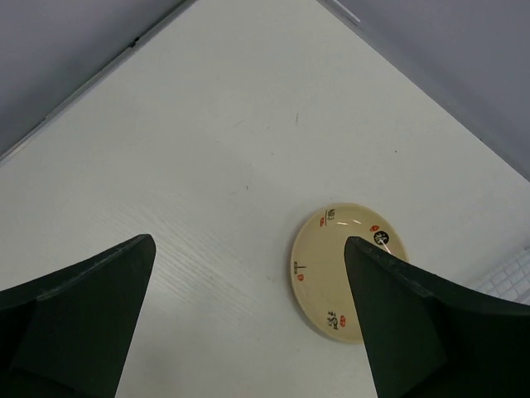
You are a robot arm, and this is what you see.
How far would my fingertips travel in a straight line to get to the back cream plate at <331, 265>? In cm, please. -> 23.6cm
